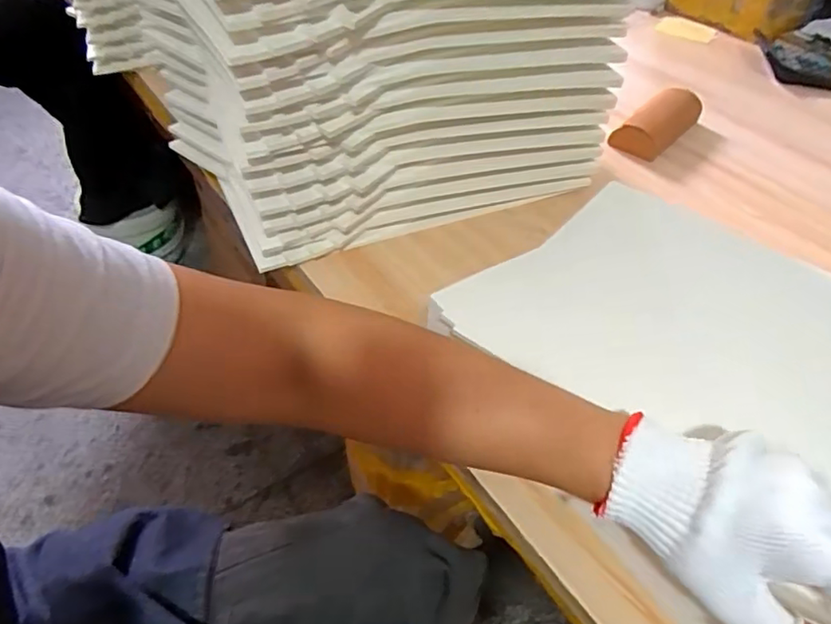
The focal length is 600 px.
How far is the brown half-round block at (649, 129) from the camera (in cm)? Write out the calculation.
Endpoints: (623, 154), (694, 93)
Actual size ~ 12.3 cm
Size in pixels = sqrt((694 - 623)**2 + (154 - 93)**2) = 94 px
Depth = focal length * actual size / size in pixels = 600 * 12.3 / 94 = 78.5 cm
